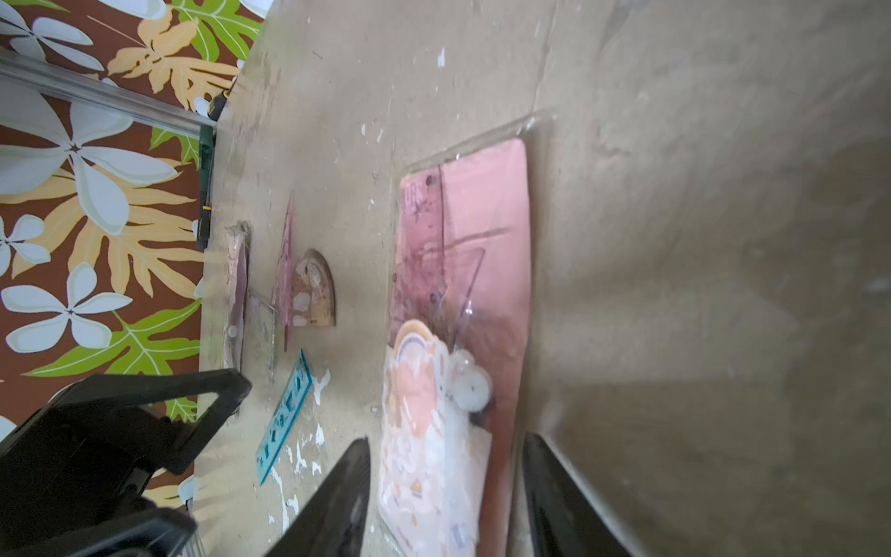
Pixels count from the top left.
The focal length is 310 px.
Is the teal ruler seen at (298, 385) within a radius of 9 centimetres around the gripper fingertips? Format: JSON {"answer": false}
